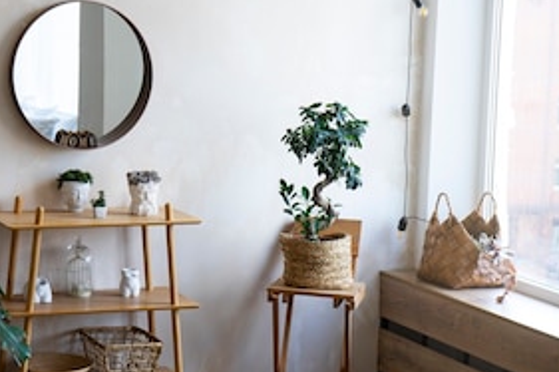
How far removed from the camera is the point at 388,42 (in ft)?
18.0

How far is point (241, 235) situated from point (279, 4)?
855mm

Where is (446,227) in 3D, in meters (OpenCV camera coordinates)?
(0.60, 0.15, 5.32)

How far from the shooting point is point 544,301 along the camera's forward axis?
16.9ft

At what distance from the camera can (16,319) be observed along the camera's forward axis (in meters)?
4.92

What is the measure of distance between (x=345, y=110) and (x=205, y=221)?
670 mm

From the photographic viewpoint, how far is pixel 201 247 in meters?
5.28

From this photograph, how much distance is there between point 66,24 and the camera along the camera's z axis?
491 cm

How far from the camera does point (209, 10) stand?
17.0ft

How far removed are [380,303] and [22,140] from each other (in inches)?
61.8

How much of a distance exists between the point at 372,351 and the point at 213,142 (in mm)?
1082

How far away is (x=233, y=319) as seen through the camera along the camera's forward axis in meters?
5.37

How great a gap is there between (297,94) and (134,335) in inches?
42.0

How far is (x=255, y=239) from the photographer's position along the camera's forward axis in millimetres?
5367

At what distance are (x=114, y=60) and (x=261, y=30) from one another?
0.58 m

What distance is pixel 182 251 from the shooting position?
524 cm

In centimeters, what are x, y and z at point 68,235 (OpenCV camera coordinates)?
(-74, 18, 506)

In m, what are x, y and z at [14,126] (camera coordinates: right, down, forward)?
(-0.91, -0.21, 4.92)
